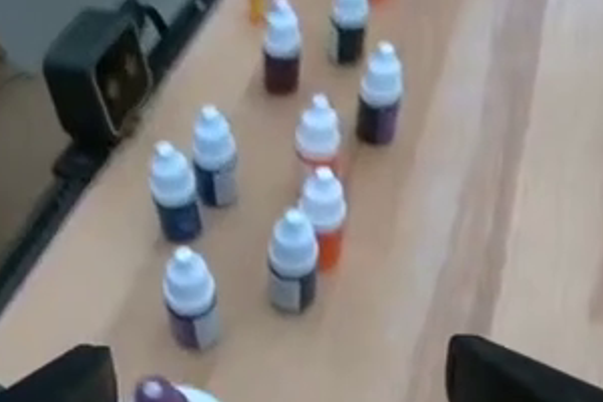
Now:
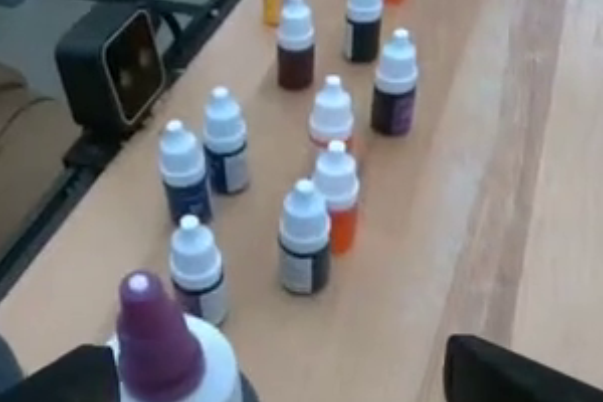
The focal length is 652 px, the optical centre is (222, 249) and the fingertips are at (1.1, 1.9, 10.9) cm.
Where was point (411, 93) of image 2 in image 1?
[395, 105]
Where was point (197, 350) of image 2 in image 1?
out of view
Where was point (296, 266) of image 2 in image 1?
[285, 287]
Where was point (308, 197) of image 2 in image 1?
[297, 228]
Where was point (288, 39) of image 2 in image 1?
[274, 46]
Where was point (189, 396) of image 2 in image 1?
out of view
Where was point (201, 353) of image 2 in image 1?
out of view
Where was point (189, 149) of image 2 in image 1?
[180, 170]
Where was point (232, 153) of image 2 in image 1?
[221, 170]
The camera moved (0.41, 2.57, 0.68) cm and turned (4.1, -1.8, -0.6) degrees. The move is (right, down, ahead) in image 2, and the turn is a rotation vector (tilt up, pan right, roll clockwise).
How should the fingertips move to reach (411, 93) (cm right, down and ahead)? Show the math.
In image 1: (395, 105)
Lens distortion: small
Without the rotation = (395, 105) rotated by (-4.1, 1.8, 0.6) degrees = (416, 154)
Shift in y = 154 - 93 = 61 px
Pixels from centre = 154 - 249 = -95 px
Depth = (focal length × move down - pixels from centre × move ahead) / shift = (652 × 2.57 - (-95) × 0.68) / 61 = (1675.64 - (-64.6)) / 61 = 1740.24 / 61 = 28.5 cm
Right of the camera = (x - centre x) × depth / focal length = (411 - 222) × 28.5 / 652 = 8.3 cm
Down from the camera = (y - centre y) × depth / focal length = (93 - 249) × 28.5 / 652 = -6.8 cm
From the fingertips = (right, down, depth) - fingertips = (8.3, -6.8, 28.5) - (1.1, 1.9, 10.9) = (7.2, -8.7, 17.6) cm
Would the fingertips close on that exact spot? no
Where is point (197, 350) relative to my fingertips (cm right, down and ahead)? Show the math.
In image 1: out of view, so can't triangulate
Estimated depth ≈ 11.3 cm
Right of the camera = (x - centre x) × depth / focal length = (197 - 222) × 11.3 / 652 = -0.4 cm
Down from the camera = (y - centre y) × depth / focal length = (350 - 249) × 11.3 / 652 = 1.8 cm
From the fingertips = (right, down, depth) - fingertips = (-0.4, 1.8, 11.3) - (1.1, 1.9, 10.9) = (-1.5, -0.1, 0.4) cm
Would the fingertips close on that exact spot? yes
